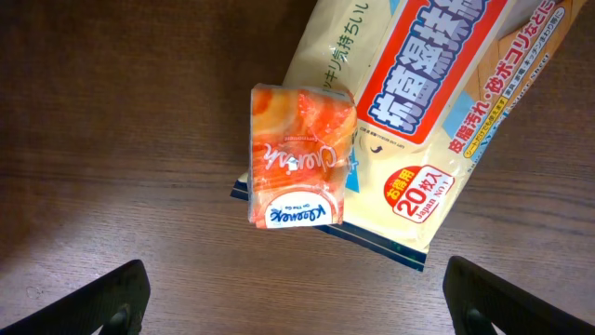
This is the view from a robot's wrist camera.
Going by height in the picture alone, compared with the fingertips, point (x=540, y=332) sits lower.
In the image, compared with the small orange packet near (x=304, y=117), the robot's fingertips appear lower.
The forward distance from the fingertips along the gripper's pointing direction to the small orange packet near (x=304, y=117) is 7.3 centimeters.
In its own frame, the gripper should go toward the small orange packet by 0.4 centimeters right and 2.9 centimeters up.
